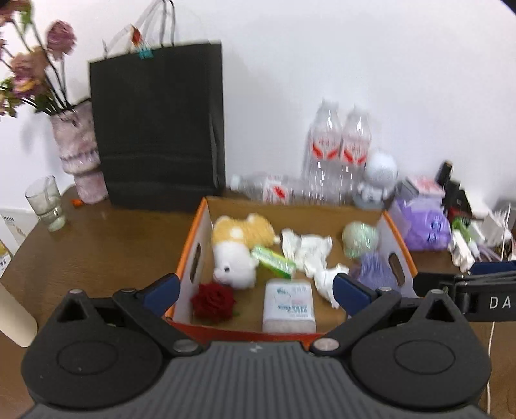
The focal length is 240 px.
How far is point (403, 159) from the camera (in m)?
0.50
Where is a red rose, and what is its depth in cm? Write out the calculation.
Position in the image: (214, 301)
Edges: (191, 297), (234, 307)
Size in the image = √((234 − 191)² + (307 − 297)²) = 44 px
Real size ≈ 5.7 cm
Depth = focal length × real size / size in the image = 240 × 5.7 / 44 = 31.1 cm
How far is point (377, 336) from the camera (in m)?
0.06
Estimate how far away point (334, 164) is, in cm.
47.1
